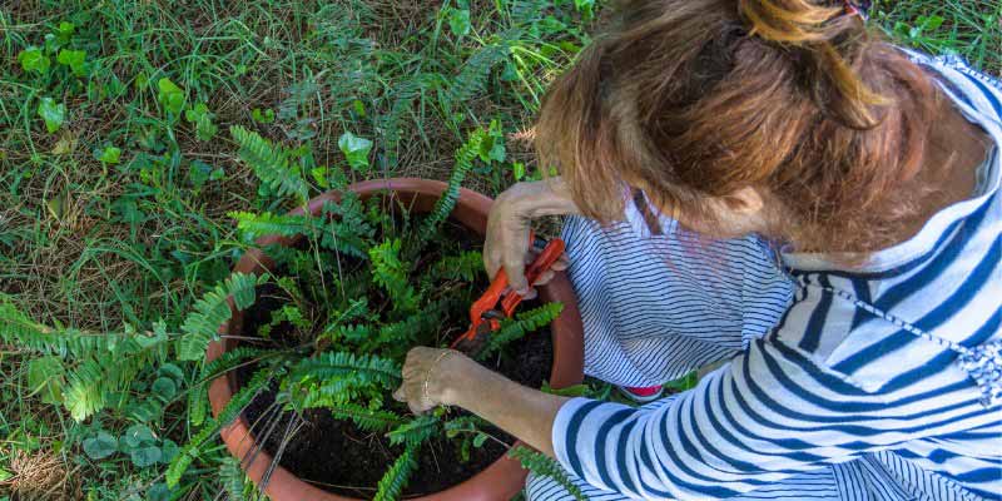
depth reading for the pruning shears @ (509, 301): 4.3 feet
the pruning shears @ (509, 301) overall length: 0.6 feet
